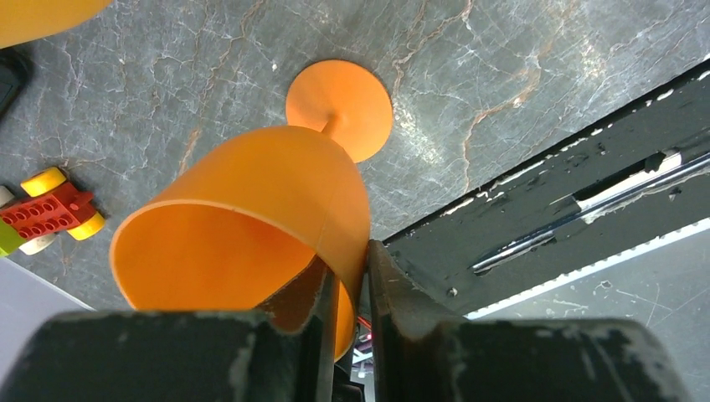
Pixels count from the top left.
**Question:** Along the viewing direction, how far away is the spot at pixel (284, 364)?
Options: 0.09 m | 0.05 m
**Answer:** 0.05 m

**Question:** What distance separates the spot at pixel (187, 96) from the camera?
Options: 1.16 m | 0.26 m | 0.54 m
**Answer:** 0.26 m

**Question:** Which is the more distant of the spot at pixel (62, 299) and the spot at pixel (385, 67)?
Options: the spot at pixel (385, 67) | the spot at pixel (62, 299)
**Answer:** the spot at pixel (62, 299)

